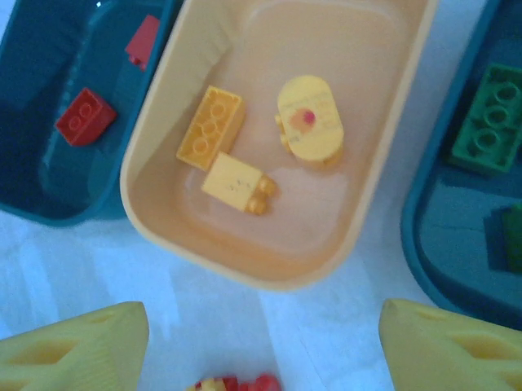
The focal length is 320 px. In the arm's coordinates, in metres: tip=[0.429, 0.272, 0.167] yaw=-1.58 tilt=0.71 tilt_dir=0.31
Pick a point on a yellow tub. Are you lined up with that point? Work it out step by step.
Yellow tub: at (285, 281)
Spot straight below the gripper: (303, 292)
Error right in the picture ~ -0.009 m
Error up in the picture ~ 0.006 m
Picture right, in the arm's axes = (cos(yaw), sin(yaw)) = (cos(-1.58), sin(-1.58)) = (-0.009, -1.000)
Picture up, in the arm's axes = (-sin(yaw), cos(yaw)) = (1.000, -0.009)
Move = error right * picture right + error up * picture up = -0.009 * (-0.009, -1.000) + 0.006 * (1.000, -0.009) = (0.006, 0.009) m
New position = tip + move = (0.429, 0.272) + (0.006, 0.009) = (0.435, 0.281) m
Length of the move = sqrt(0.006**2 + 0.009**2) = 0.011 m
Lined up (within 0.02 m)? 0.011 < 0.02, so yes
